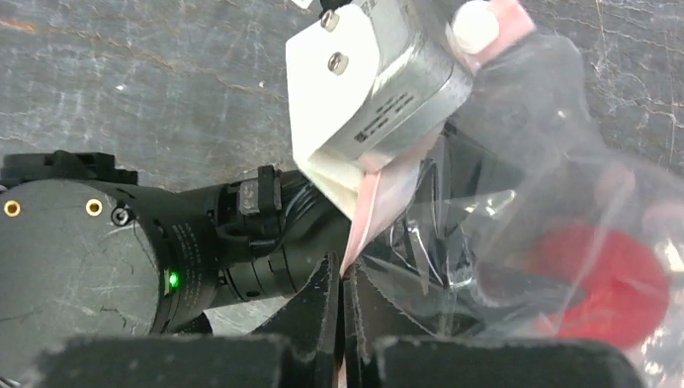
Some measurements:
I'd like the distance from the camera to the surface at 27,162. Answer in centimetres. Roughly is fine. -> 20 centimetres
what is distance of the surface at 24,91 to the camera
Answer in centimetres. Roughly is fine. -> 32 centimetres
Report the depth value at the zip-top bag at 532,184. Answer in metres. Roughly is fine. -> 0.29 metres
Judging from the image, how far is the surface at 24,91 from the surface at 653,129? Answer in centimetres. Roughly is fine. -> 44 centimetres
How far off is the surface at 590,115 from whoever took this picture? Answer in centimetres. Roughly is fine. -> 28 centimetres
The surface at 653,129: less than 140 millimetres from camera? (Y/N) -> N
